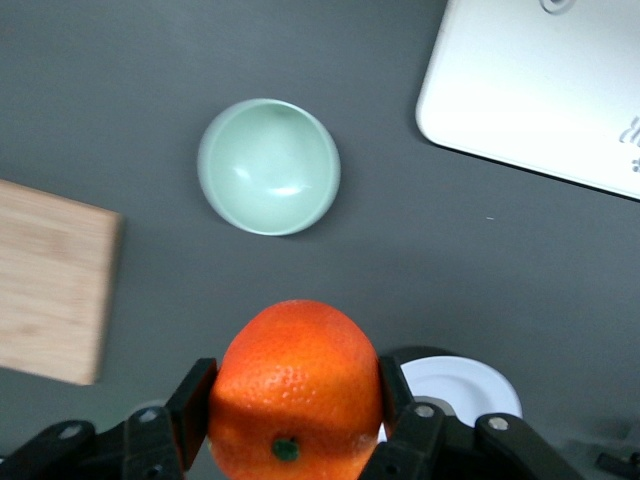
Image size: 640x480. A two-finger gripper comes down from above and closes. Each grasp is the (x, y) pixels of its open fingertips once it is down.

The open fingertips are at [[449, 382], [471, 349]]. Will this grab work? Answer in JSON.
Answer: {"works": true}

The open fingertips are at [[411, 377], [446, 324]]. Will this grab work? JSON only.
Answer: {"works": false, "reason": "off_balance"}

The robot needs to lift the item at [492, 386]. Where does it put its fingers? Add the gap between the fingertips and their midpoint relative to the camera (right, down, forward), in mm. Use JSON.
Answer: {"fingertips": [[456, 388], [480, 351]], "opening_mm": 60, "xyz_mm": [188, 163, 500]}

